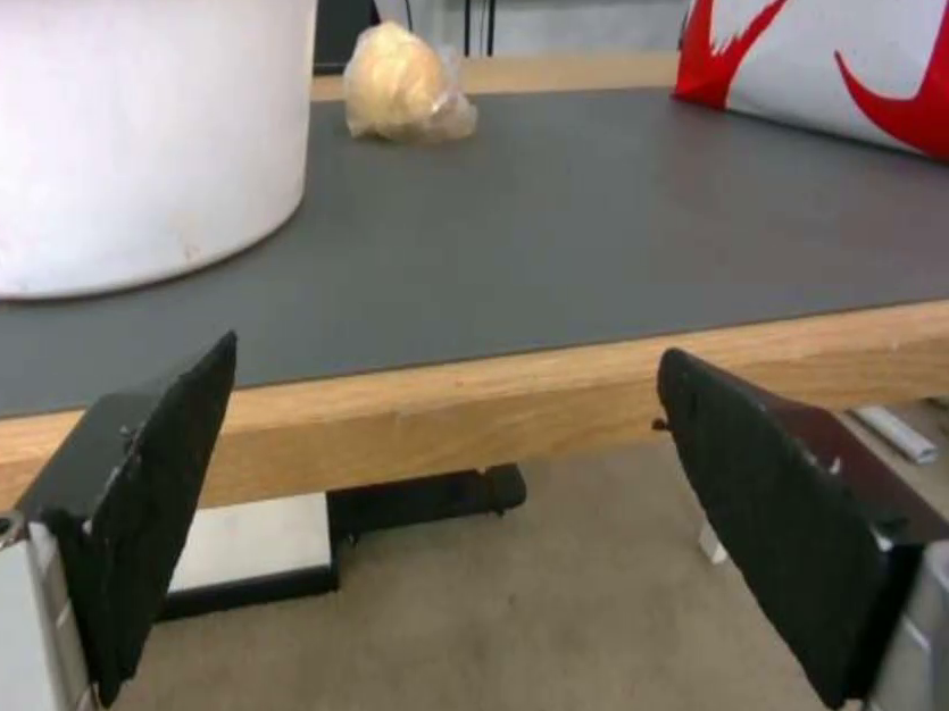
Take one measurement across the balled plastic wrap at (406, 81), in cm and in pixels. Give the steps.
Real size ~ 8.6 cm
Edge pixels: (343, 81), (458, 81)
Size in the image = 458 - 343 = 115 px
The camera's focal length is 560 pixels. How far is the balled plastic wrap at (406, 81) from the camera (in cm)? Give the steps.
Depth = focal length * real size / size in the image = 560 * 8.6 / 115 = 41.9 cm
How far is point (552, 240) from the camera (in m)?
0.285
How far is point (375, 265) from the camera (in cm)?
26.3
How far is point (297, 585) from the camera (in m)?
1.123
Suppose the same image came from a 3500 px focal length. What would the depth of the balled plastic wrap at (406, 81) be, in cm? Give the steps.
Depth = focal length * real size / size in the image = 3500 * 8.6 / 115 = 261.7 cm
